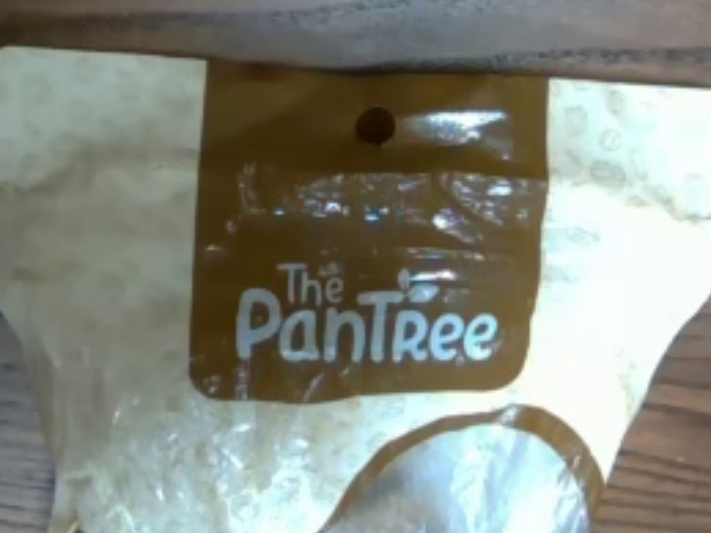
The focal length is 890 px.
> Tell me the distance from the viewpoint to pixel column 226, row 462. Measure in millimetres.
180 millimetres
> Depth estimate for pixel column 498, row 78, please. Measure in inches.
7.1 inches
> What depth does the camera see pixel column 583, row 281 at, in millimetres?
187 millimetres
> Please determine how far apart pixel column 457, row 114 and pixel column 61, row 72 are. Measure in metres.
0.078 metres
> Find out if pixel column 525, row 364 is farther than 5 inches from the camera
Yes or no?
Yes
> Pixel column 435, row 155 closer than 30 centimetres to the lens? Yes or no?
Yes
